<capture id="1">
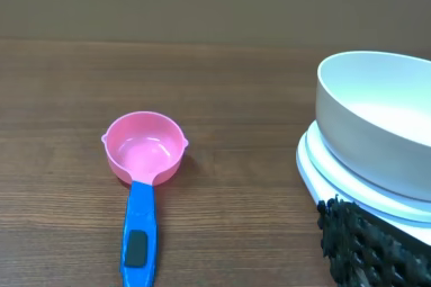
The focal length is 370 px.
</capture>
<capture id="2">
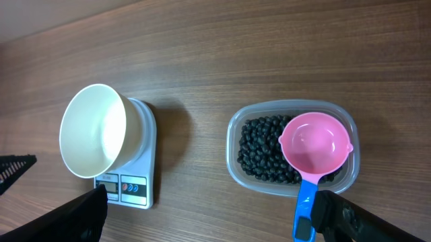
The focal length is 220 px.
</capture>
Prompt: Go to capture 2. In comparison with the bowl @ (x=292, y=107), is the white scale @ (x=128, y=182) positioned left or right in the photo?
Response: Left.

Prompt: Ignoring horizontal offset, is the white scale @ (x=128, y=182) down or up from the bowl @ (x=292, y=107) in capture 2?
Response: Down.

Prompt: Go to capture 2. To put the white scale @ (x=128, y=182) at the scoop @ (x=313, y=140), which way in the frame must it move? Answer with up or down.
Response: Up.

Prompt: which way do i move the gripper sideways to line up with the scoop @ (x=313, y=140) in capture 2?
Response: Right.

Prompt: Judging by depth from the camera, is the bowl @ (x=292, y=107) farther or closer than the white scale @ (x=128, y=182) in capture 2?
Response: Closer.

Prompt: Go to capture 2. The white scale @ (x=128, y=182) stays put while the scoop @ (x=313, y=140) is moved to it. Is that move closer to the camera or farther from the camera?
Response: Farther.

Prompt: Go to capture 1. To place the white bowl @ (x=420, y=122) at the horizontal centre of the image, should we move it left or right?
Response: Left.

